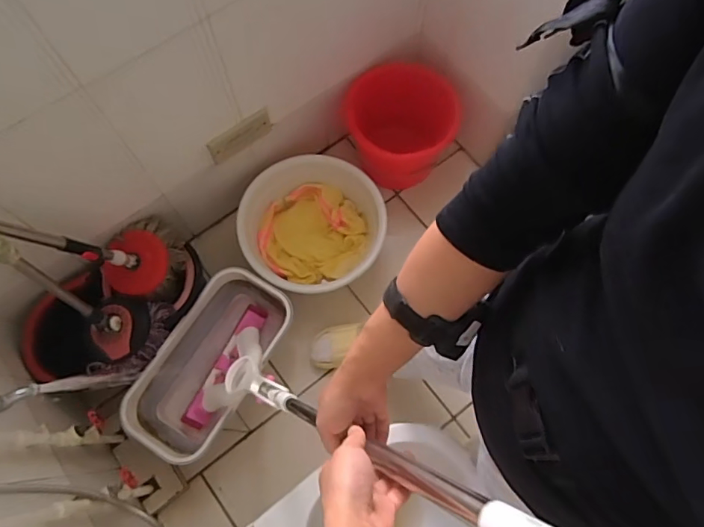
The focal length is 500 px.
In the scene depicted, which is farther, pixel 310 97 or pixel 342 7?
pixel 310 97

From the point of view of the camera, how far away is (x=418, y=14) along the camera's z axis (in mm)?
1211

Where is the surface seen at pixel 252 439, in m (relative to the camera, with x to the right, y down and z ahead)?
(-0.244, 0.431, 1.216)

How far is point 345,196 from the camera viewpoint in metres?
1.359

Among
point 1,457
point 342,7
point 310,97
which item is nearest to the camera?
point 1,457

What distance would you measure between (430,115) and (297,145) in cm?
36.7

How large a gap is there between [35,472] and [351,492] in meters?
0.765

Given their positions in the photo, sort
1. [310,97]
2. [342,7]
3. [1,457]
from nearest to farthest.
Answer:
1. [1,457]
2. [342,7]
3. [310,97]

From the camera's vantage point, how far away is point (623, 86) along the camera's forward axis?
0.859 ft

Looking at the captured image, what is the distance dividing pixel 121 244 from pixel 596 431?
3.444 ft

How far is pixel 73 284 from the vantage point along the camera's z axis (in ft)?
3.620

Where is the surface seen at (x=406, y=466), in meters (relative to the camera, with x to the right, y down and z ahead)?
(0.048, 0.179, 0.437)

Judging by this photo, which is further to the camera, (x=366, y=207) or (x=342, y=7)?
(x=366, y=207)

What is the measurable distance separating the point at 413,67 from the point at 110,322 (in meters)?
0.932

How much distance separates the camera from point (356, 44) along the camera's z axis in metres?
1.205

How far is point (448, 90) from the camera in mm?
1317

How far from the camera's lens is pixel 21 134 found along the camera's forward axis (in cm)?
79.6

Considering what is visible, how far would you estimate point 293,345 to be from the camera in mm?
1394

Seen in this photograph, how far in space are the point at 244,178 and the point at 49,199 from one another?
1.566 ft

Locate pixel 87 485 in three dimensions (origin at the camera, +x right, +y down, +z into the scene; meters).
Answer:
(-0.536, 0.451, 1.008)

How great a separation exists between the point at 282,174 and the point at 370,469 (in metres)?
0.993

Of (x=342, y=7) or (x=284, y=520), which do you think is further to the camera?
(x=342, y=7)

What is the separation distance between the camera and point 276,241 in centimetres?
130.9
